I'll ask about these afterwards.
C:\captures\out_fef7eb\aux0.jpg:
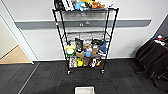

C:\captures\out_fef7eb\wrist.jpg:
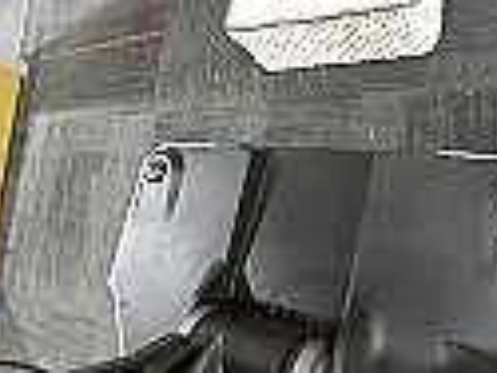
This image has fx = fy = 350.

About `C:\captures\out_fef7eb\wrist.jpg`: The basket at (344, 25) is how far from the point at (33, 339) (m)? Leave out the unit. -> 1.332
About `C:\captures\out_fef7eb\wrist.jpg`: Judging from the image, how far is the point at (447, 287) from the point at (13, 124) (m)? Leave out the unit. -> 1.616
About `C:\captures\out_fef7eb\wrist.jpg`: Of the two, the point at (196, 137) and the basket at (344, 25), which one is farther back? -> point at (196, 137)
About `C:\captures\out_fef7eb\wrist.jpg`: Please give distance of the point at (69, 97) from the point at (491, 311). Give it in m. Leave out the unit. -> 1.366
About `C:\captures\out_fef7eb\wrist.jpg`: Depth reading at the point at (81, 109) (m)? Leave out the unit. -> 1.233
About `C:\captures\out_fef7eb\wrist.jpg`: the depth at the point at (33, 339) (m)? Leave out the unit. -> 1.201
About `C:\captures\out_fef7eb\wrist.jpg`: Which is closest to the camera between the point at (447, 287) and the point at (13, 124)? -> point at (447, 287)
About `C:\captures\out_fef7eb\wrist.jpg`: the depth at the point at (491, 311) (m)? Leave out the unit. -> 0.324
